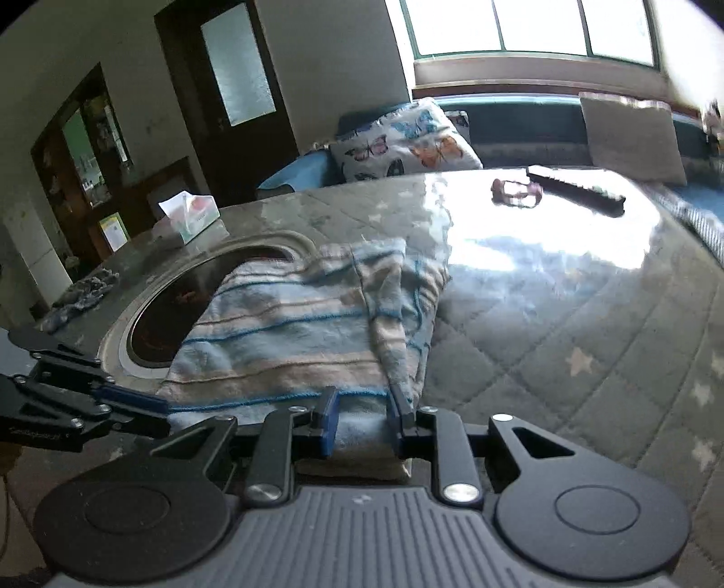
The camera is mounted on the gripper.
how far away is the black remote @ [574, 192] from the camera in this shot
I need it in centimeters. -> About 39.2 centimeters from the camera.
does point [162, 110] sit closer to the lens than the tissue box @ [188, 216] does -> No.
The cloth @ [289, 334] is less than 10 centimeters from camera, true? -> No.
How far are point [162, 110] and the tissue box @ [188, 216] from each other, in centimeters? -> About 236.8 centimeters apart.
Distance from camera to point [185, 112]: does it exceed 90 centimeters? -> Yes.
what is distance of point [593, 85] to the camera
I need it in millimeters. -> That's 1486 millimeters.
